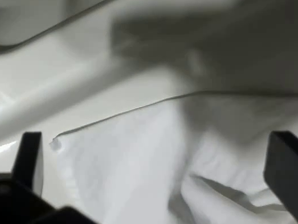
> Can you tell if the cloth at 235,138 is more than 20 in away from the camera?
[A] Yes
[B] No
[B] No
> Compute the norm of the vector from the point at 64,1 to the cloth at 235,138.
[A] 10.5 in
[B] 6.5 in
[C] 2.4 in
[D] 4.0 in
[B] 6.5 in
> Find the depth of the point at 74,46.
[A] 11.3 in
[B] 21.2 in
[A] 11.3 in
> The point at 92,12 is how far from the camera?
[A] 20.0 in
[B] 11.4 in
[B] 11.4 in
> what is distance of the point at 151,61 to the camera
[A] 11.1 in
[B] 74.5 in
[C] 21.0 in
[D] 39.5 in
[A] 11.1 in
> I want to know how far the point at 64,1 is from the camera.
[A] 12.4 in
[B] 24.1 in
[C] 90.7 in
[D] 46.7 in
[A] 12.4 in
